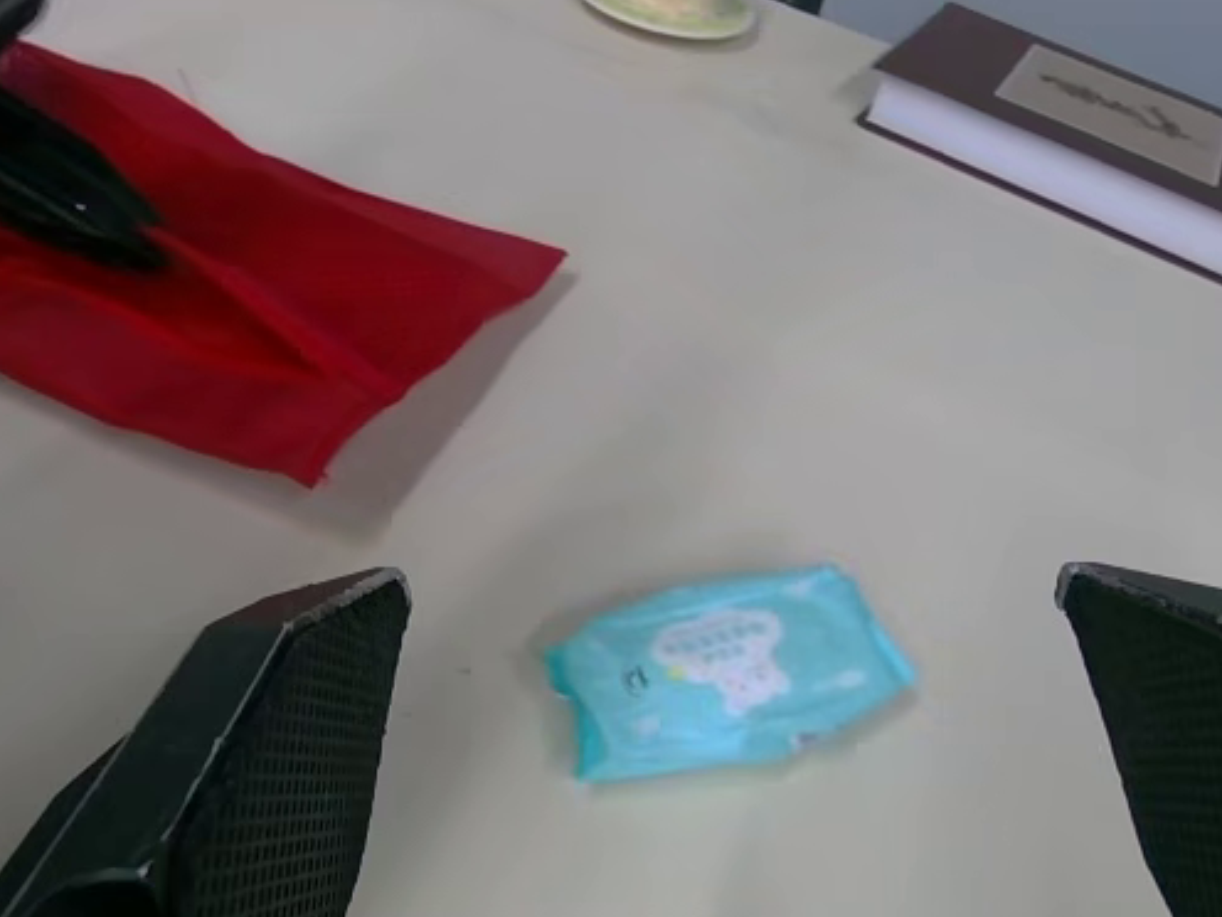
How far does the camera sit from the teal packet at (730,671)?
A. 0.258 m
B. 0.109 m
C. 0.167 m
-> A. 0.258 m
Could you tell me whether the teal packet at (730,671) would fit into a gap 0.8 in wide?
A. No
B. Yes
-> A. No
